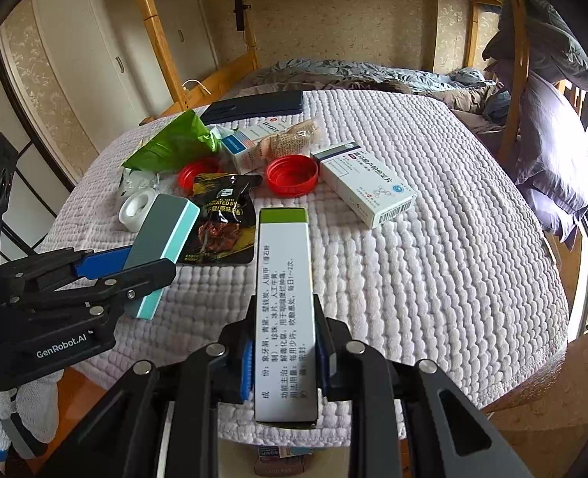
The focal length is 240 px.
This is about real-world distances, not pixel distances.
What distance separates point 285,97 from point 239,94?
95.1cm

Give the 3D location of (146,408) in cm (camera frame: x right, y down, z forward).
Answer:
(-4.1, 4.7, 4.5)

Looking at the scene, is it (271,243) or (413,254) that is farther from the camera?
(413,254)

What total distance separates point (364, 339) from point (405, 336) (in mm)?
28

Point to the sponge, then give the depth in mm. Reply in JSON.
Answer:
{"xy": [162, 238], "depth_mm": 143}

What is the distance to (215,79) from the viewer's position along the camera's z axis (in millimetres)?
1312

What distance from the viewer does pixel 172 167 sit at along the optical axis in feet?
0.778

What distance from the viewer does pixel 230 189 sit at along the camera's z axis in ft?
0.690

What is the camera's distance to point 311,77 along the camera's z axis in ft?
4.027

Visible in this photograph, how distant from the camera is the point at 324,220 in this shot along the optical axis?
193mm

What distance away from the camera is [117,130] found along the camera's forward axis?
1099mm

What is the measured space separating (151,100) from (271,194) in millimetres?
1784

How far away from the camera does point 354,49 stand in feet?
5.648

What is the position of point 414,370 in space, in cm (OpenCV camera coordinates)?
(4.1, 4.4, 6.4)

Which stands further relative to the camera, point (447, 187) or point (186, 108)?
point (186, 108)

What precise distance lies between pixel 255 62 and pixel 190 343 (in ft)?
7.971

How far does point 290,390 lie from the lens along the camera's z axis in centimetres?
7.3

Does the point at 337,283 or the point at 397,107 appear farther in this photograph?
the point at 397,107
